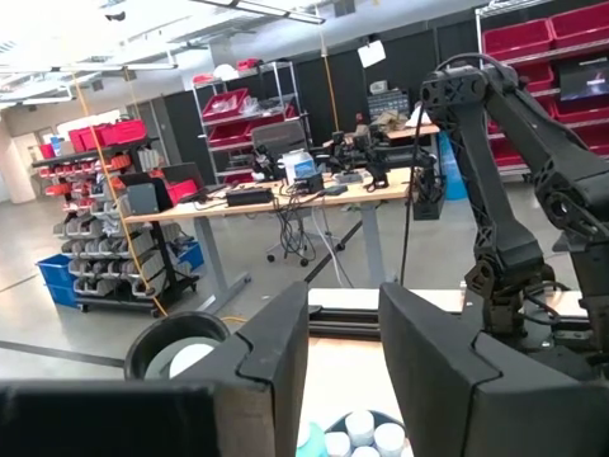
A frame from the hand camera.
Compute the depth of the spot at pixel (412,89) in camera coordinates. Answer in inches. 174.4 in
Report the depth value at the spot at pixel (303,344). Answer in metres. 0.092 m
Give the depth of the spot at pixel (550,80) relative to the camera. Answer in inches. 143.1 in
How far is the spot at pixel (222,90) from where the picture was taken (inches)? 205.2 in
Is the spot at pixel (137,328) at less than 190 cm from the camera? No
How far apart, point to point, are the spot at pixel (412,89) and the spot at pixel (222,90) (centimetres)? 235.6 cm
